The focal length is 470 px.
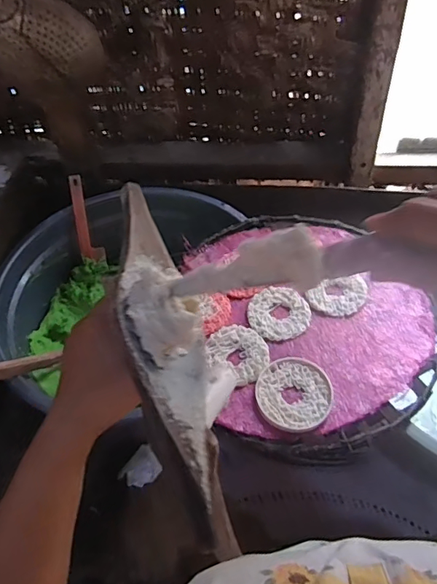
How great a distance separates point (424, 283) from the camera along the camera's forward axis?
254 millimetres

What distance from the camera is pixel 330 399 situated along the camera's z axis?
536 millimetres

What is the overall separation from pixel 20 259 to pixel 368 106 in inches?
23.65

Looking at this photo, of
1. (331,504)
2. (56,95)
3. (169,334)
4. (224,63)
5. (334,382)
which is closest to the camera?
(169,334)

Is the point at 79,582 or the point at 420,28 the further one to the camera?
the point at 420,28

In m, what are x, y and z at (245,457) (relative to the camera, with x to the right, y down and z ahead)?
(0.038, 0.232, 0.666)

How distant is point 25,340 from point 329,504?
1.630ft

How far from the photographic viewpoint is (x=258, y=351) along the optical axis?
1.898 feet

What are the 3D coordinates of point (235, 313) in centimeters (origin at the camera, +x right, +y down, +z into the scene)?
(2.2, 2.7, 61.7)

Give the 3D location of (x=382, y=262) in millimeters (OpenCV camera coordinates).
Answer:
(90, -16, 261)

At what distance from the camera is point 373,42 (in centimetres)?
69.7

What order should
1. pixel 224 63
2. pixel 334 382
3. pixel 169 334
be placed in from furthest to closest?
1. pixel 224 63
2. pixel 334 382
3. pixel 169 334

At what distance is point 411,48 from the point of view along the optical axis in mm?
1175

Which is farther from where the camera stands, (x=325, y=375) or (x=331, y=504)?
(x=331, y=504)

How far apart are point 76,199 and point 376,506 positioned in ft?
2.081

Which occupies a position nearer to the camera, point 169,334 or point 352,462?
point 169,334

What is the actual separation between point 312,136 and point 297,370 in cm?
53.1

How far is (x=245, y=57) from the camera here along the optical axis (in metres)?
0.823

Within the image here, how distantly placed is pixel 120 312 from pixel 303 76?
2.278 ft

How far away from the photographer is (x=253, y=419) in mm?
526

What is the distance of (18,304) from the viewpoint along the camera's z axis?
705mm

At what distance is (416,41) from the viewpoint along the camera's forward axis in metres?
1.152

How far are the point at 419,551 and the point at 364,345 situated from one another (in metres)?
0.265
